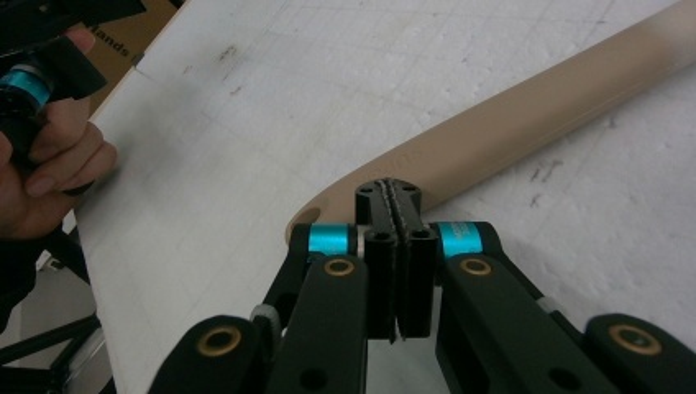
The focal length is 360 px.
Query: Taking 42 mm as the threshold, is pixel (622, 301) beyond it from the camera?
a: No
b: Yes
Result: b
Query: How much is the distance from pixel (153, 325) to pixel (163, 86)?
a: 136 mm
b: 83 mm
c: 221 mm
Result: c
Query: Is it more than 40 mm from the camera to pixel (552, 255)?
a: Yes
b: No
Result: a
Query: What's the z-distance of pixel (309, 243) from the camera?
a: 23 mm
b: 80 mm
c: 12 mm
d: 43 mm
Result: b
Query: Find the depth of pixel (153, 325).
a: 164 mm
b: 413 mm
c: 655 mm
d: 260 mm
Result: a
Query: How far apart, point to point, are pixel (215, 33) and pixel (309, 243)?
a: 129 mm
b: 606 mm
c: 280 mm
Result: c
Query: the camera and pixel (163, 86) more than 700 mm apart?
a: No
b: Yes
Result: a
